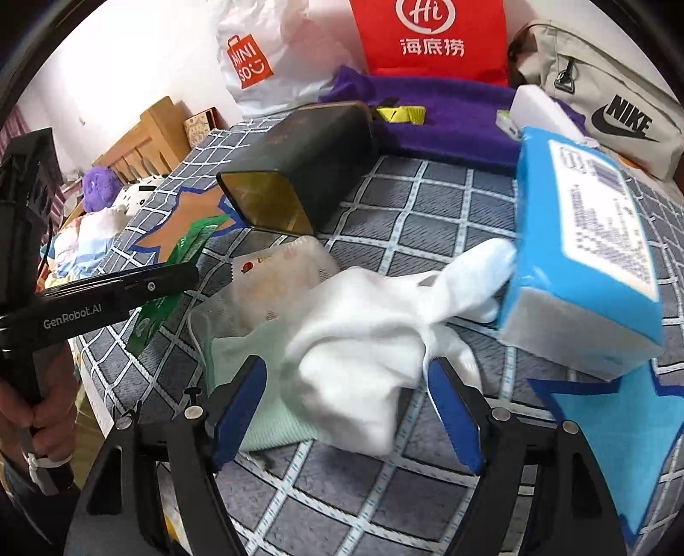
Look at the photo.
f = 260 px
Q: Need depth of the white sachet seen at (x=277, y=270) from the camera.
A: About 0.170 m.
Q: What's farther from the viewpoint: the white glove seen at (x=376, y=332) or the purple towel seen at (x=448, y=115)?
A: The purple towel.
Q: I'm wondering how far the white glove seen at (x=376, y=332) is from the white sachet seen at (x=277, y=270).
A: About 0.088 m.
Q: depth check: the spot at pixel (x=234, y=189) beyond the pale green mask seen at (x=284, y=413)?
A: Yes.
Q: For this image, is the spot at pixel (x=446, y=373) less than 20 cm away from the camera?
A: Yes.
